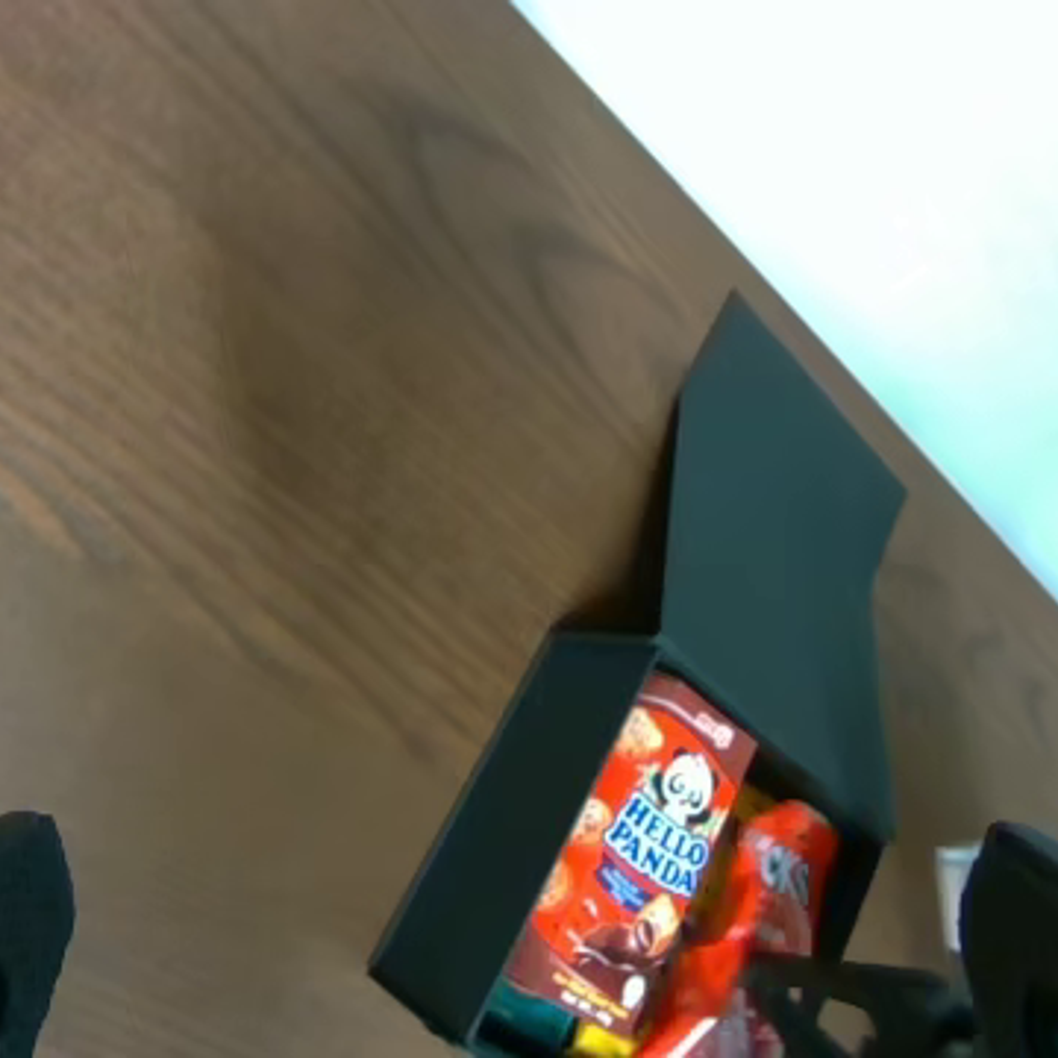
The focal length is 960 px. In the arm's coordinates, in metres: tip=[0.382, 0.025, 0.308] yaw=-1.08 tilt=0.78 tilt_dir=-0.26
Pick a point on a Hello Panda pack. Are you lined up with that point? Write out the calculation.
Hello Panda pack: pixel (598, 941)
Going straight down, the gripper lands at: (28, 673)
Offset right in the image ≈ 0.204 m
Offset up in the image ≈ -0.110 m
Image right, in the arm's axes = (cos(yaw), sin(yaw)) = (cos(-1.08), sin(-1.08)) = (0.471, -0.882)
Image up, in the arm's axes = (-sin(yaw), cos(yaw)) = (0.882, 0.471)
Move = offset right × image right + offset up × image up = 0.204 × (0.471, -0.882) + (-0.110) × (0.882, 0.471) = (-0.001, -0.232) m
New position = tip + move = (0.382, 0.025) + (-0.001, -0.232) = (0.381, -0.207) m
Length of the move = √((-0.001)² + (-0.232)²) = 0.232 m
Lined up (within 0.02 m)? 0.232 ≥ 0.02, so no
